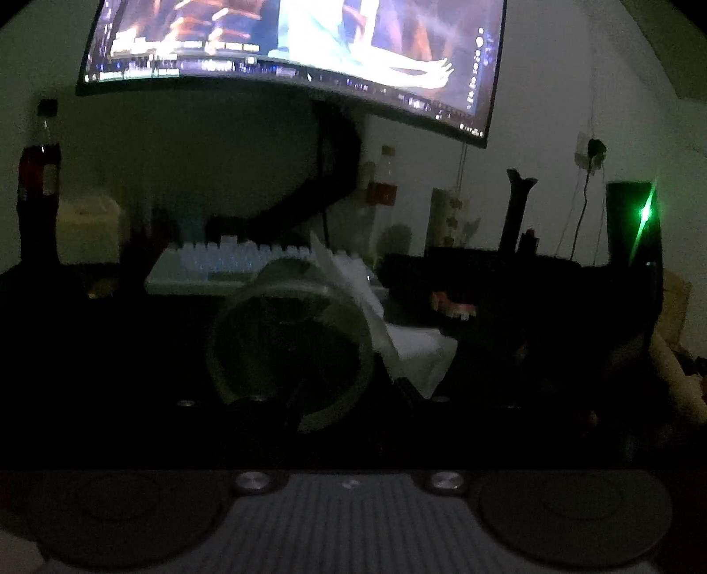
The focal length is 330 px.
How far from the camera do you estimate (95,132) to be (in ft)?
1.409

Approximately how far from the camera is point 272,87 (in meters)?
0.330

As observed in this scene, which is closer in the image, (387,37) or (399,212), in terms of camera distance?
(387,37)

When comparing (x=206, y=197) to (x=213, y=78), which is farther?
(x=206, y=197)

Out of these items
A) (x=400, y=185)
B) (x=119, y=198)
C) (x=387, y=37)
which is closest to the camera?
(x=387, y=37)

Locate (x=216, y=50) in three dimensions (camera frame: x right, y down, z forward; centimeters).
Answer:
(-15.7, -29.9, 27.9)

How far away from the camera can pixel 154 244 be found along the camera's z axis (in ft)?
1.439

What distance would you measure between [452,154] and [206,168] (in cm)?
56.0

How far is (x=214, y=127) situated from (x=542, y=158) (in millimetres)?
900

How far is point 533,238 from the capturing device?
703mm

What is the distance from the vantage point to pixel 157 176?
51.8 centimetres

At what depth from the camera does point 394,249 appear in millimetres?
772

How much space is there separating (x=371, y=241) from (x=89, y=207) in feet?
1.902

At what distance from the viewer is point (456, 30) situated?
0.355 m

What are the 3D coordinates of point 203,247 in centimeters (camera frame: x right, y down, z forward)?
(-21.0, -8.1, 43.7)

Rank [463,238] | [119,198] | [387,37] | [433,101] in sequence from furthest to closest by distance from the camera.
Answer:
[463,238] → [119,198] → [433,101] → [387,37]

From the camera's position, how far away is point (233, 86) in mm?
313

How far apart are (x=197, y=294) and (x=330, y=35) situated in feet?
1.197

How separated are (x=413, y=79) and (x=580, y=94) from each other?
0.926 metres

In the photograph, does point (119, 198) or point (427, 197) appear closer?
point (119, 198)

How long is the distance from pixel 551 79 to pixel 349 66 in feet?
2.766

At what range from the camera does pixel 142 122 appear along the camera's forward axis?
464mm

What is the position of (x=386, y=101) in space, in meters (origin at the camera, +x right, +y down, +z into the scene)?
(0.049, -0.272, 0.383)
